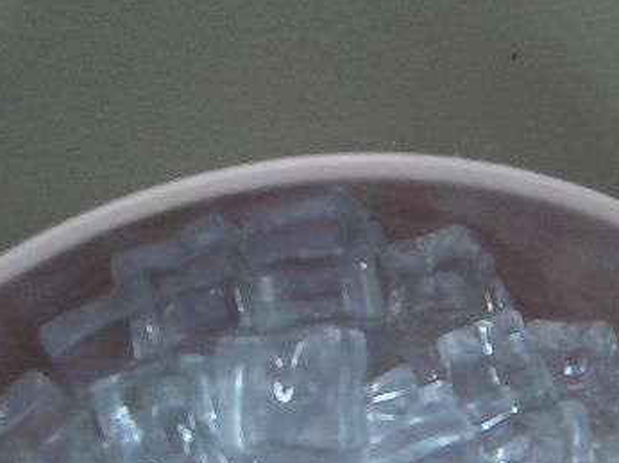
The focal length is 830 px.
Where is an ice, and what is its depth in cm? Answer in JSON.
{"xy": [290, 388], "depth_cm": 15.3}
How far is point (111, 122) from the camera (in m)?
0.209
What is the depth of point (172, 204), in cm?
11.4
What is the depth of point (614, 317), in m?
0.167
